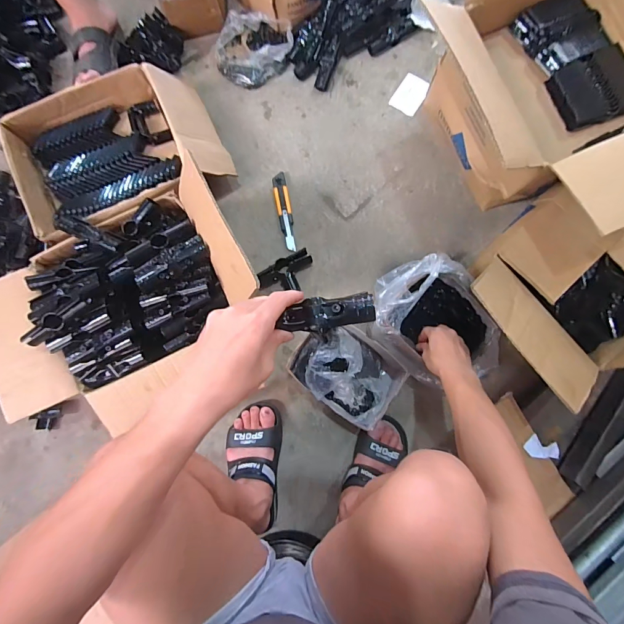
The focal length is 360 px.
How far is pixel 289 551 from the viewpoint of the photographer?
2.390ft

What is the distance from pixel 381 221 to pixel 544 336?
40.7cm

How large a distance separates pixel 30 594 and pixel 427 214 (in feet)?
2.79

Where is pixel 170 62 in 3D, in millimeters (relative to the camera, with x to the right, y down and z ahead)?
(-339, -600, 863)

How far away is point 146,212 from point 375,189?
1.642 feet

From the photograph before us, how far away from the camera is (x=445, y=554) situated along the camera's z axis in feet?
1.09

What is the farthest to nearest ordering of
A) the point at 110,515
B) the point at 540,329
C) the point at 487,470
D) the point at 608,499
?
the point at 608,499 → the point at 540,329 → the point at 487,470 → the point at 110,515

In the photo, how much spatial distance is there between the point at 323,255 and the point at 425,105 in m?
0.44

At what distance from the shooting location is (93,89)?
0.77 meters

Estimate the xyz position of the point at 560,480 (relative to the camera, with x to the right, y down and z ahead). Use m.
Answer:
(0.504, 0.340, 0.724)

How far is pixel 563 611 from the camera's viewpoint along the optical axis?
0.29 m

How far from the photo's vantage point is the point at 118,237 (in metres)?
0.68

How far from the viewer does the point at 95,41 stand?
805 mm

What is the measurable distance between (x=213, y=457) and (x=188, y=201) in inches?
20.90

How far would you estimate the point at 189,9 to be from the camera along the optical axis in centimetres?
84.1

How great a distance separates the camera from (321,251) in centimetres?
81.7

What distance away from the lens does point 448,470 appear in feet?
1.19

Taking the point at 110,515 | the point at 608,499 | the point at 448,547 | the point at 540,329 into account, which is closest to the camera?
the point at 110,515

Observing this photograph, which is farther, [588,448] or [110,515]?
[588,448]

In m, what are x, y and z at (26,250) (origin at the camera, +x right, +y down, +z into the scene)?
(-0.601, -0.130, 0.751)

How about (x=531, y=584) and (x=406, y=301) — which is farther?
(x=406, y=301)

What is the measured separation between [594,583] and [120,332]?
3.255 feet

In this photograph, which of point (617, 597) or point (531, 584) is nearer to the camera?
point (531, 584)
